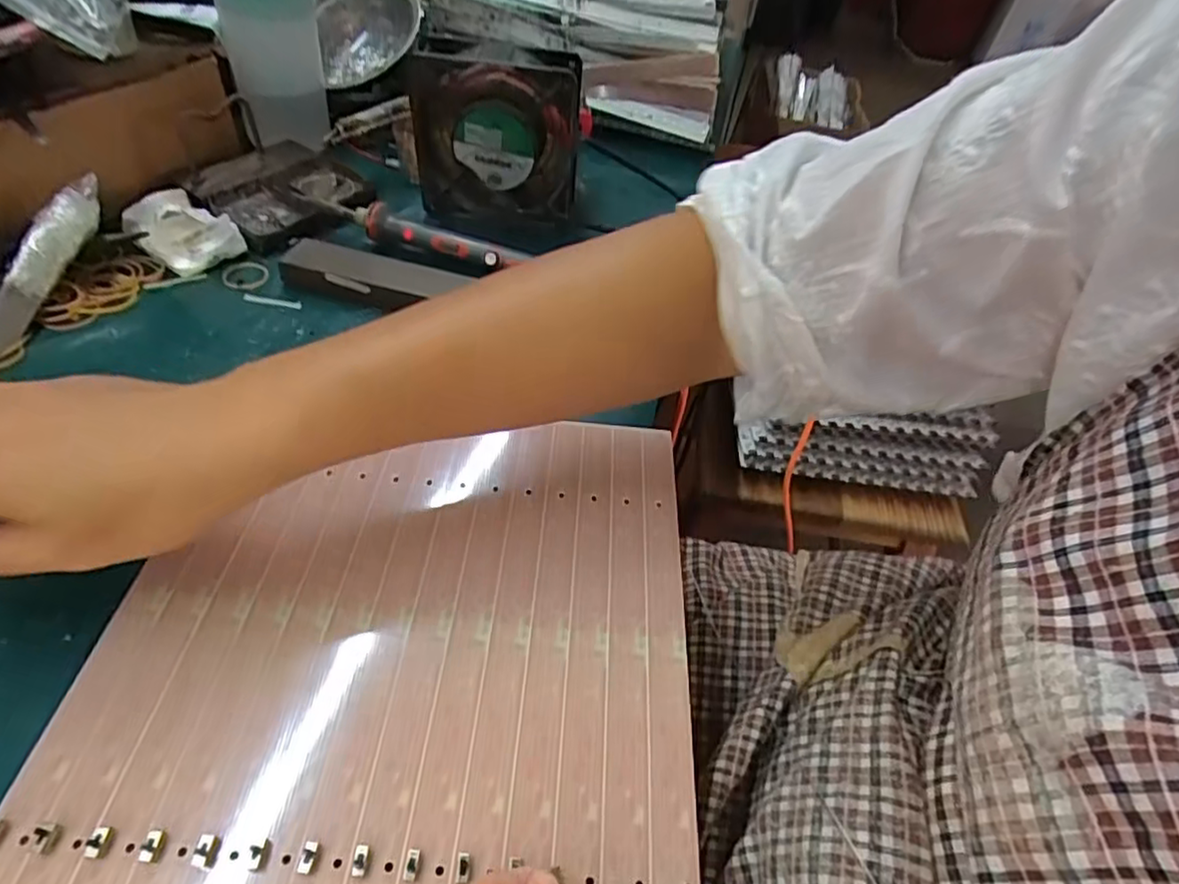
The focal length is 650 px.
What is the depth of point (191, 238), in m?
0.44
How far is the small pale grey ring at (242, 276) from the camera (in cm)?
45.5
